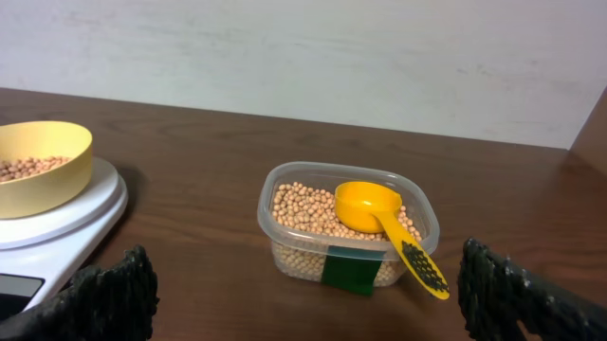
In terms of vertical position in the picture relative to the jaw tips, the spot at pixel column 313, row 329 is further down.
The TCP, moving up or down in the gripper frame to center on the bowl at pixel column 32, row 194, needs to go 5.3 centimetres down.
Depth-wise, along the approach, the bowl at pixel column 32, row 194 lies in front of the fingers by 14.7 centimetres.
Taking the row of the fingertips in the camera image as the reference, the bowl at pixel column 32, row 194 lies above it.
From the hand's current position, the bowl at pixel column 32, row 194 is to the left.
